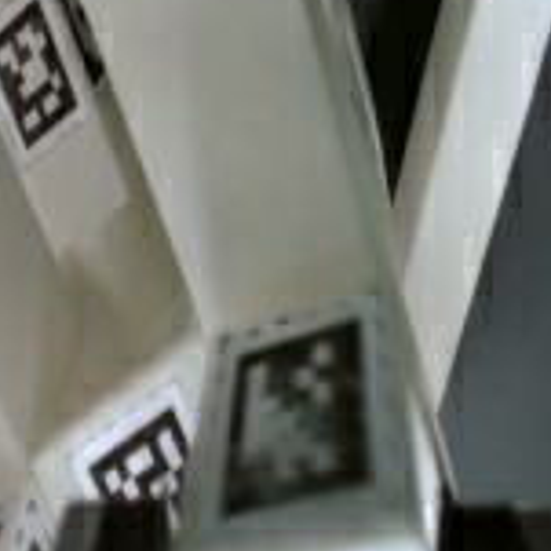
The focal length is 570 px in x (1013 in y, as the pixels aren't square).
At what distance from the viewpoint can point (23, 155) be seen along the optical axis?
173 millimetres

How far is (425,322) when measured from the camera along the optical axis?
180 millimetres

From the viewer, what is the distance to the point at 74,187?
0.173 metres

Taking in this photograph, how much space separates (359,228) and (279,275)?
0.015 meters

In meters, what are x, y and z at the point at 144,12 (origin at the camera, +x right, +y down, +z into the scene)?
(-0.021, -0.023, 0.090)

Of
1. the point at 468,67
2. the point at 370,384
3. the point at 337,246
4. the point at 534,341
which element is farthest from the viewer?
the point at 534,341

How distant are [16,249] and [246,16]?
65 mm

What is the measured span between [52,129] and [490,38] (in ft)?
0.411

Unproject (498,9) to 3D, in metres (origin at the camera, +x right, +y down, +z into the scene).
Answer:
(0.059, -0.040, 0.153)

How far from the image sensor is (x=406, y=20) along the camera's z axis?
0.186 meters

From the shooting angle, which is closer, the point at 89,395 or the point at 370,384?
the point at 370,384

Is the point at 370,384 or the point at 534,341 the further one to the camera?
the point at 534,341

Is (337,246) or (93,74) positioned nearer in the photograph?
(337,246)

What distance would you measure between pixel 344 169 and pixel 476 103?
0.265ft

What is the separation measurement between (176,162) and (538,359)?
0.169 meters

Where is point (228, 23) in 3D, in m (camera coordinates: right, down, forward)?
(-0.007, -0.022, 0.089)

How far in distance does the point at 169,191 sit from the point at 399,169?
120 millimetres

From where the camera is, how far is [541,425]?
0.738 ft

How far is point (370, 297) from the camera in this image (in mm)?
97

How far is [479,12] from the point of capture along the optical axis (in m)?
0.154

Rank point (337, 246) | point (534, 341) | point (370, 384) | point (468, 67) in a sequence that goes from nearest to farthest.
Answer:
point (370, 384)
point (337, 246)
point (468, 67)
point (534, 341)

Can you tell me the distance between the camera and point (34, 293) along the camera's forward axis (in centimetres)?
12.6

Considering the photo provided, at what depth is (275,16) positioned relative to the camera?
8.8 cm
